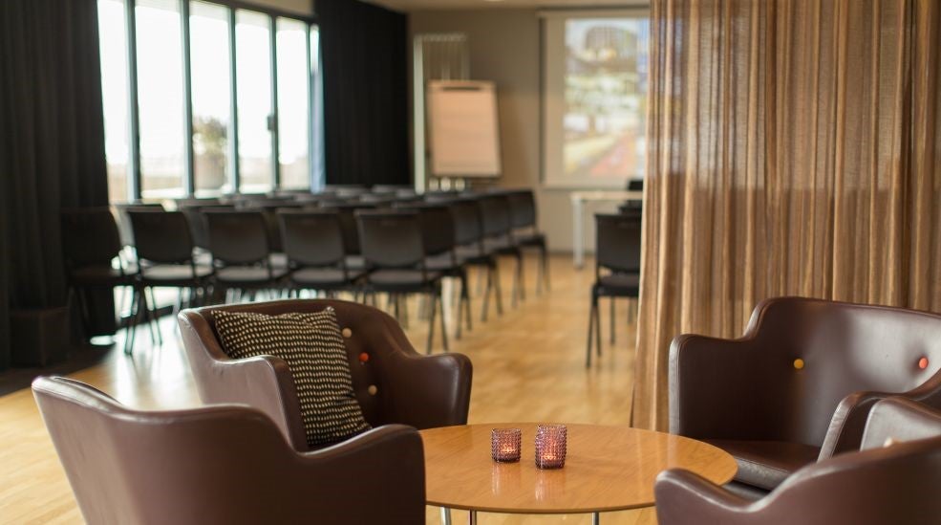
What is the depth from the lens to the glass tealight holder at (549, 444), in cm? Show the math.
Opposite edges: (551, 424), (551, 469)
True span across the view ~ 11.2 cm
Span in the image = 469 - 424 = 45 px
Focal length ~ 1060 px
Depth = focal length * true span / span in the image = 1060 * 11.2 / 45 = 263.8 cm
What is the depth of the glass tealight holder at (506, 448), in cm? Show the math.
Opposite edges: (506, 428), (506, 463)
True span across the view ~ 9.0 cm
Span in the image = 463 - 428 = 35 px
Depth = focal length * true span / span in the image = 1060 * 9.0 / 35 = 272.6 cm
